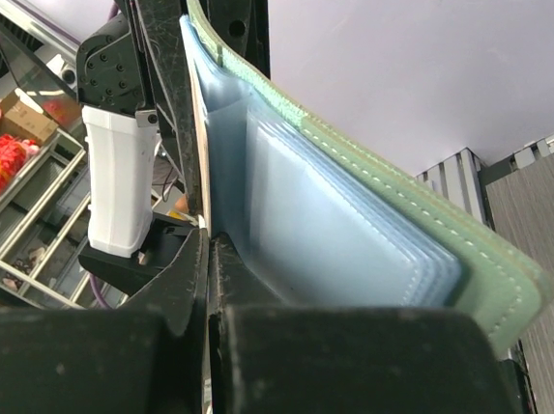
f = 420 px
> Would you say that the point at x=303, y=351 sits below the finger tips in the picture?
Yes
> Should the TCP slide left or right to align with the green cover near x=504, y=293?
Right
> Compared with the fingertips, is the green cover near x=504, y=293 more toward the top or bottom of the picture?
Bottom
